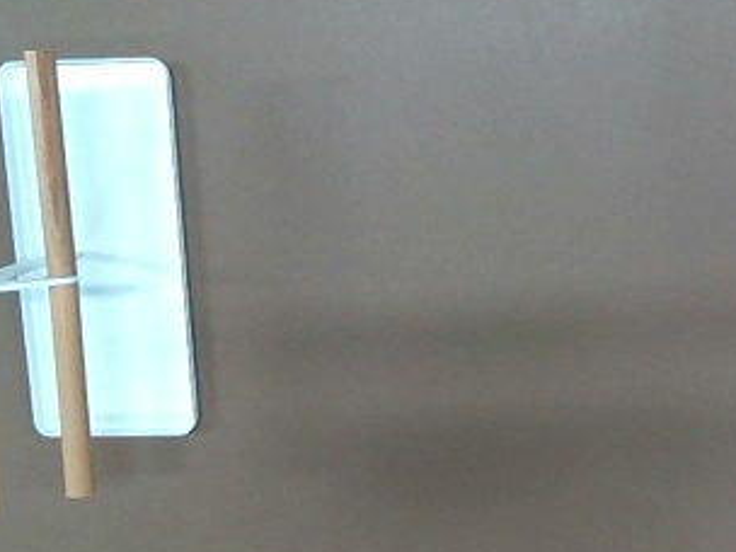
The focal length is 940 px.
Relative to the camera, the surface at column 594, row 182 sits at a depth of 56.9 cm.
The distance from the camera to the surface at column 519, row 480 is 61.1 cm.
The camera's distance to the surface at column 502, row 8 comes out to 56.0 cm.
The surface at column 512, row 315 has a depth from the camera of 59.3 cm.
